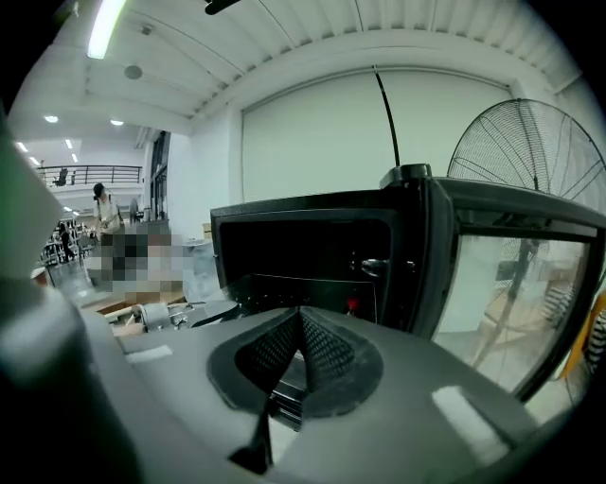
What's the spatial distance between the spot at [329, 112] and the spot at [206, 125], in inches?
About 83.6 in

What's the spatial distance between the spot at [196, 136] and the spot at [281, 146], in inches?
About 77.9 in

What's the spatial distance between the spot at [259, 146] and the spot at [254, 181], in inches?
About 19.2 in

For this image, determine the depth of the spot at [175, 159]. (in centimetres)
About 249.8 cm

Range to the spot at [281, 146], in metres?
About 1.563 m

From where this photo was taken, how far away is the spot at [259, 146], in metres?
About 1.699 m

